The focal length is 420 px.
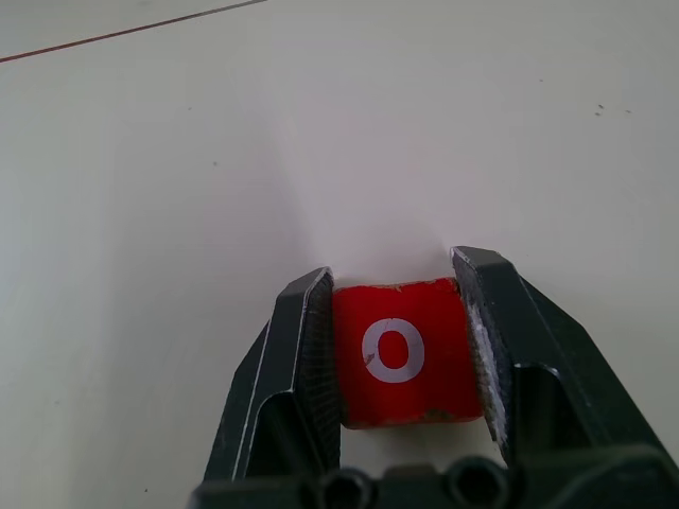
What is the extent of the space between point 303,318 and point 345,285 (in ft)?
0.11

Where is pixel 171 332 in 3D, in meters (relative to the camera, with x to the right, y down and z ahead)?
(-0.043, 0.021, 0.111)

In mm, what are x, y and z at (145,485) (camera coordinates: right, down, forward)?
(-44, 53, 96)

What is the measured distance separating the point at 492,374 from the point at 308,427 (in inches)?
1.28

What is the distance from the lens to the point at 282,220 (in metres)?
0.12

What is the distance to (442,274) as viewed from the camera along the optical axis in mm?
106

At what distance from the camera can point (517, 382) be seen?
6.4cm

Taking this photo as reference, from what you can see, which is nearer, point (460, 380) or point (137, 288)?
point (460, 380)

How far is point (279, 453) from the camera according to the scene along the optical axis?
66 millimetres

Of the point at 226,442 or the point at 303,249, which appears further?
the point at 303,249

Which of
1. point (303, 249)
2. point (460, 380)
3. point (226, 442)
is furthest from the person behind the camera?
point (303, 249)

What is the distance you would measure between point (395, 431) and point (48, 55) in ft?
0.62

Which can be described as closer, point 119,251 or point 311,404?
point 311,404

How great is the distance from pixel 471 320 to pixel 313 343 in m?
0.03

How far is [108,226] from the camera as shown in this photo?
5.01 inches

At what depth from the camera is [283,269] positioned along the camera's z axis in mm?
115

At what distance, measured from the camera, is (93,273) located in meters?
0.12

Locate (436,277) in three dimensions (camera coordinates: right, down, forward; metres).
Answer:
(0.026, 0.006, 0.106)

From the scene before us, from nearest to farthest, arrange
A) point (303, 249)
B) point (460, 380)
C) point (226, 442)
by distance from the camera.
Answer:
point (226, 442)
point (460, 380)
point (303, 249)

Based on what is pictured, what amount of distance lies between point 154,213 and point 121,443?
6.4cm

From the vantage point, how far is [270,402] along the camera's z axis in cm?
6.4

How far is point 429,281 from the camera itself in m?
0.10
